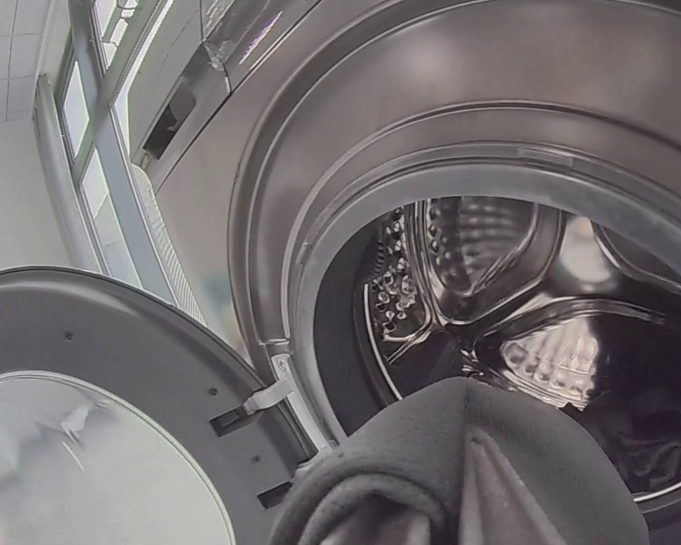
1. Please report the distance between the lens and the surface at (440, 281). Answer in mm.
564 mm
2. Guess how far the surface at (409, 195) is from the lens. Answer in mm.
186 mm
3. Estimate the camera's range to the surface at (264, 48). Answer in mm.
210 mm
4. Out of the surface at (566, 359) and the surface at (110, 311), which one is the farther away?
the surface at (566, 359)
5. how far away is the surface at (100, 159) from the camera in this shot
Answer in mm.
2452 mm
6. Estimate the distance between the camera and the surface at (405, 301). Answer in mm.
561 mm
